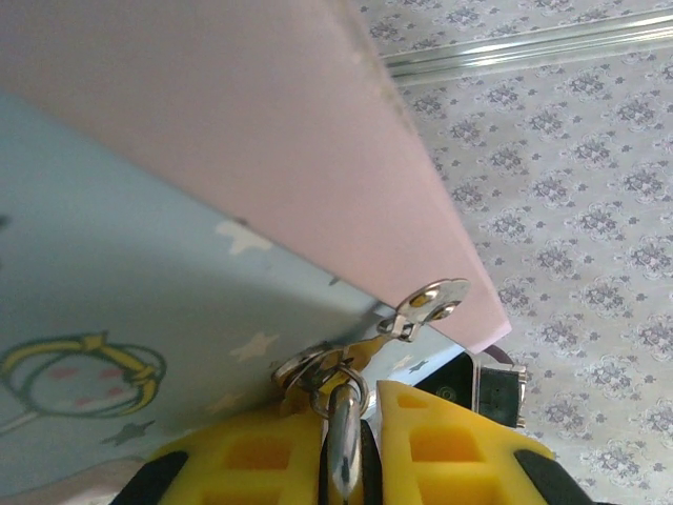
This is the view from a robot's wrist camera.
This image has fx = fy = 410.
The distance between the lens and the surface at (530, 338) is 631 millimetres.
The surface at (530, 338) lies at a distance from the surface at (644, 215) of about 251 millimetres.
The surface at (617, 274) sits 611 millimetres from the camera.
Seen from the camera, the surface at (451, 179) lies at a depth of 714 millimetres.
